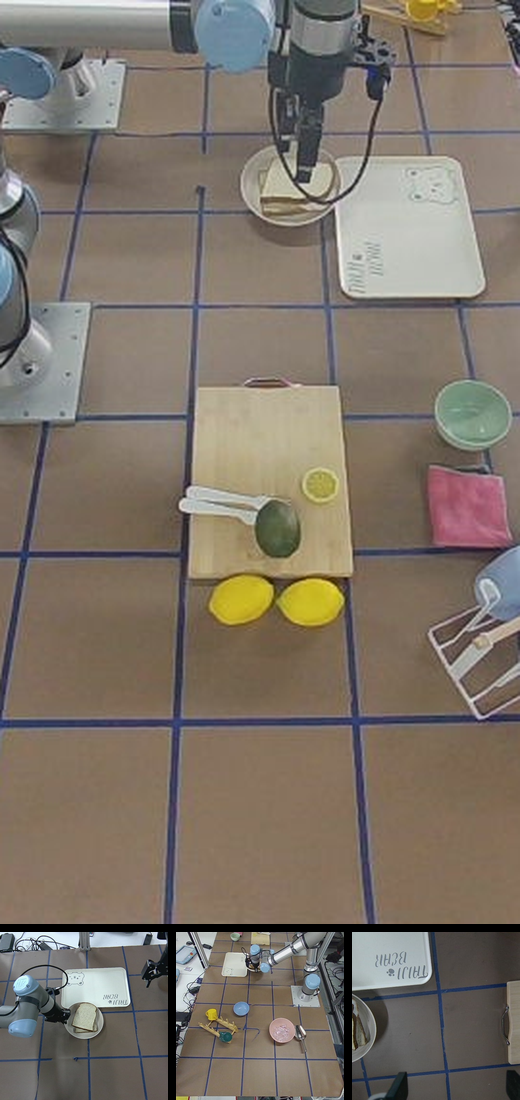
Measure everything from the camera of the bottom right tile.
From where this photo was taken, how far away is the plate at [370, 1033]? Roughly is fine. 45 cm
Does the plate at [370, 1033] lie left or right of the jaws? left
